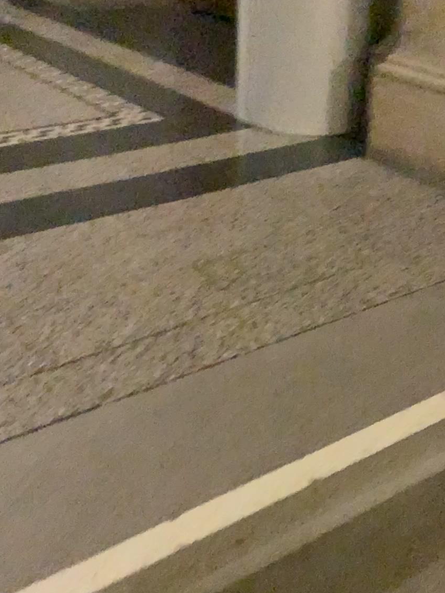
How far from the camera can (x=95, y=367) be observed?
4.74ft

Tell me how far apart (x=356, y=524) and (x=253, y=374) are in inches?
11.9

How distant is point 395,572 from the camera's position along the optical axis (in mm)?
1224

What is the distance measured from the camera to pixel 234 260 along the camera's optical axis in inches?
71.6

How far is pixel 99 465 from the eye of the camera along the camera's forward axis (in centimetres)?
120

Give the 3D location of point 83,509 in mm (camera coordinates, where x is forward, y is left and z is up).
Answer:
(1123, 186, -285)

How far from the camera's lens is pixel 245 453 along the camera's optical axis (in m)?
1.23

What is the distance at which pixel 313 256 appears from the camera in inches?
72.4

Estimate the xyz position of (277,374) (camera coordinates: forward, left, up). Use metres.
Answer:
(1.42, -0.09, -0.13)

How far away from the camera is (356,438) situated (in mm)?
1242

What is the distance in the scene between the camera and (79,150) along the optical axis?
8.17 ft

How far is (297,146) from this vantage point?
257cm

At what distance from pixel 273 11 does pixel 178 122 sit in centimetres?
47

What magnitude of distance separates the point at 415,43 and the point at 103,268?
1.06 metres

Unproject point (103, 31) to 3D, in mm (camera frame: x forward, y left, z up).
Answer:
(4015, 551, 1233)
